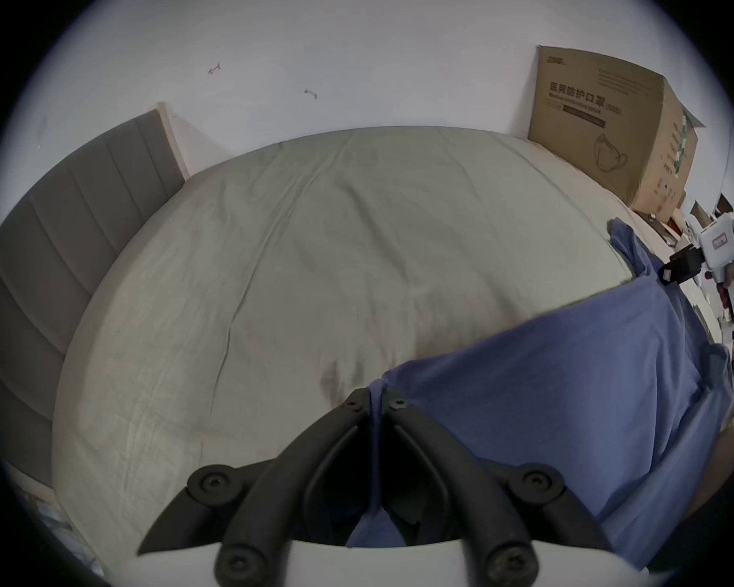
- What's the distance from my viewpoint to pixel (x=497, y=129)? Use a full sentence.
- The distance from the camera to pixel (x=497, y=129) is 698 millimetres.
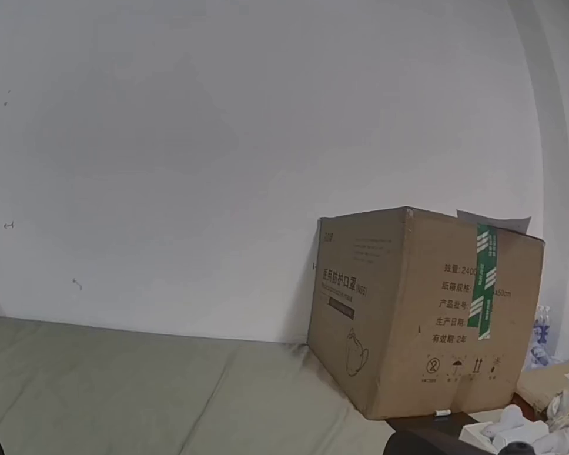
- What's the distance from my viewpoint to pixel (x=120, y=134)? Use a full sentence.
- The distance from the camera to pixel (x=120, y=134) is 1151 millimetres.
